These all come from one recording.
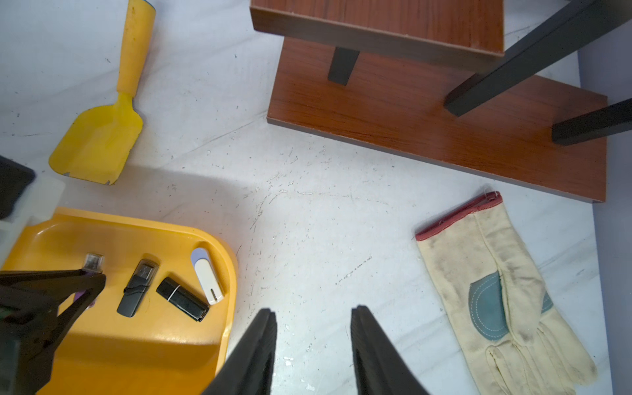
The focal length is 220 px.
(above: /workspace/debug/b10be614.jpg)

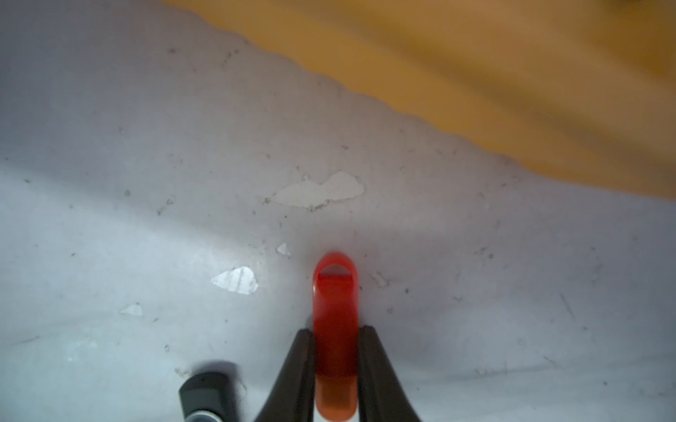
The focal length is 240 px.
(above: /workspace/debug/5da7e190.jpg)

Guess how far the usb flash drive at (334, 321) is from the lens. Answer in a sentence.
The usb flash drive at (334, 321) has a depth from the camera of 0.084 m.
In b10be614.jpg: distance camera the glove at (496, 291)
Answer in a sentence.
In camera coordinates, the glove at (496, 291) has a depth of 0.282 m.
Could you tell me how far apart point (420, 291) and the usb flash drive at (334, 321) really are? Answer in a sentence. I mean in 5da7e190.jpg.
Measured in 3D, the distance from point (420, 291) to the usb flash drive at (334, 321) is 0.036 m.
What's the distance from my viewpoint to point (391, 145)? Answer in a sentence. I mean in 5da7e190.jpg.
As far as I can tell, point (391, 145) is 0.084 m from the camera.
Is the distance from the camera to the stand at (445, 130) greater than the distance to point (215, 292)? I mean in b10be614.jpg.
Yes
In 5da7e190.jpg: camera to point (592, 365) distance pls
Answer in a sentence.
Point (592, 365) appears at a camera distance of 0.097 m.
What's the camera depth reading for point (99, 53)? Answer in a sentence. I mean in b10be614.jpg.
The distance from the camera to point (99, 53) is 0.275 m.
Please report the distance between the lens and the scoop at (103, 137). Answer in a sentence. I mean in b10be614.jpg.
As far as I can tell, the scoop at (103, 137) is 0.255 m from the camera.
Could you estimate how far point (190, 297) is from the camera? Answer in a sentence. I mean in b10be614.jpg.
The camera depth at point (190, 297) is 0.240 m.
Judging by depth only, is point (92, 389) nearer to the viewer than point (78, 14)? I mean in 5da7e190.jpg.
No
